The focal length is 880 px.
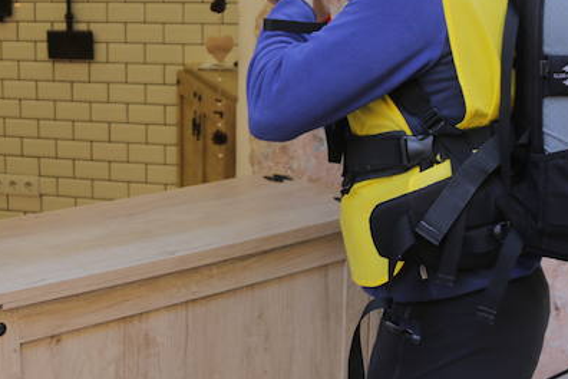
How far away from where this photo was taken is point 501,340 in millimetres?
1829

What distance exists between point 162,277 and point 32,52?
2766 millimetres

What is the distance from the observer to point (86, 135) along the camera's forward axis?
173 inches

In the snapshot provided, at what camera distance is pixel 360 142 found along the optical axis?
5.60 ft

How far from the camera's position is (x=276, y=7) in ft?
5.52

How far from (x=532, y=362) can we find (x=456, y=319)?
251 millimetres

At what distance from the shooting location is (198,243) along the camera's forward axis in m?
1.99

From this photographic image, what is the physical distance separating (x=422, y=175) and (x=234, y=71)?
88.1 inches

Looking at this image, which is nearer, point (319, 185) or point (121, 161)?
point (319, 185)

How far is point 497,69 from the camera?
5.35 feet

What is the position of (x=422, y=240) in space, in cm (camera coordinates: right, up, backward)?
(25, -9, -169)

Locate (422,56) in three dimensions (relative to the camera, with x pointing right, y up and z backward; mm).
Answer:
(240, 235, -1576)

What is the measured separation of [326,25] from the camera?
1.62m

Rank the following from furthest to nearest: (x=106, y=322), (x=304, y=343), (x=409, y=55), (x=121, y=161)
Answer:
(x=121, y=161) > (x=304, y=343) > (x=106, y=322) > (x=409, y=55)

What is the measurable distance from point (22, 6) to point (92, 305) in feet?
9.41

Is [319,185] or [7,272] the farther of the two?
[319,185]

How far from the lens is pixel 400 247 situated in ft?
5.48

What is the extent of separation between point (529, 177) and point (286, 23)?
524 millimetres

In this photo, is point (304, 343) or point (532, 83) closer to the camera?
point (532, 83)

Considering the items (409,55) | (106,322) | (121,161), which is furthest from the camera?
(121,161)

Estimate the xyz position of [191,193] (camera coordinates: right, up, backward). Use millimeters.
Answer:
(-254, -10, -2406)

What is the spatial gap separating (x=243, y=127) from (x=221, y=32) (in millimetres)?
1597

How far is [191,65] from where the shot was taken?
13.7 feet
